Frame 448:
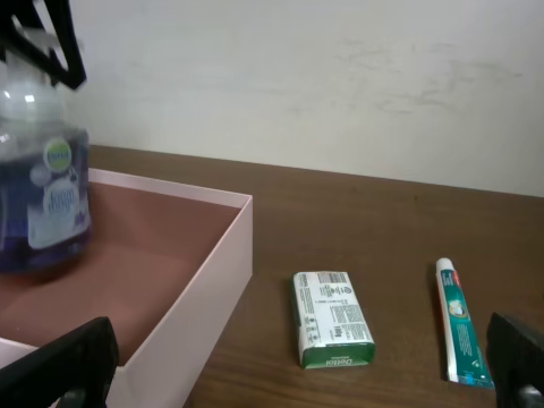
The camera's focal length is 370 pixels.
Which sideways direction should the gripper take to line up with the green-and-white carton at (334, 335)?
right
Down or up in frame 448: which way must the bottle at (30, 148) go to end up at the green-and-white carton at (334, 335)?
down
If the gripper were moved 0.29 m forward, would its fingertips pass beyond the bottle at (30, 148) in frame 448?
Yes.
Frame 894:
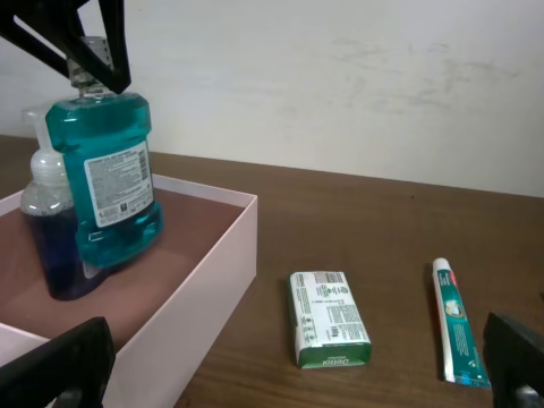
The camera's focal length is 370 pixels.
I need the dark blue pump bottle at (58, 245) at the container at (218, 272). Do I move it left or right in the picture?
right
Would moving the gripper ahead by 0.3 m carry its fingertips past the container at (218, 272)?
Yes.
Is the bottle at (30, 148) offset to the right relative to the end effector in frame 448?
No.
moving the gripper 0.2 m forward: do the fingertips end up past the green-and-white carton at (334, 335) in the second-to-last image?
Yes.
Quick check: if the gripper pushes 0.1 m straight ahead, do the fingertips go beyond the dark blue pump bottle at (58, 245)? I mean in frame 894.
No.
